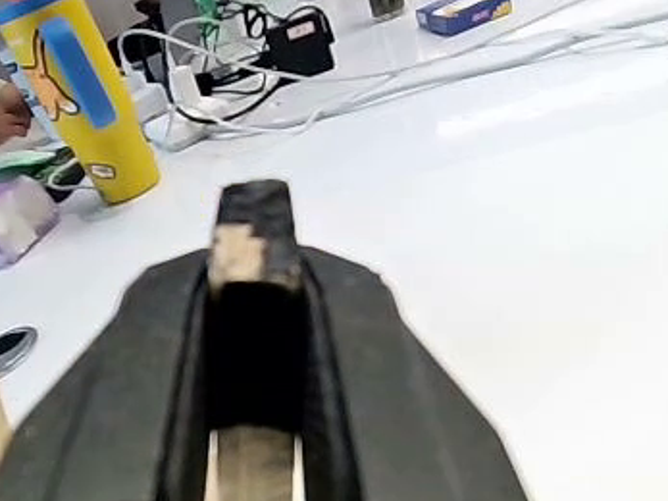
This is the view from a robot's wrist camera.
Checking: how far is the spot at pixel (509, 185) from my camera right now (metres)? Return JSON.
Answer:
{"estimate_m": 0.379}
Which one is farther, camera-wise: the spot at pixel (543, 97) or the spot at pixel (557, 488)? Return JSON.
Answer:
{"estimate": "spot at pixel (543, 97)"}
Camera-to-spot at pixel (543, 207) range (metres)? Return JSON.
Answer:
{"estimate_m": 0.349}
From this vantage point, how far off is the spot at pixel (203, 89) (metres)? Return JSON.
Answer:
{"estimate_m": 0.792}
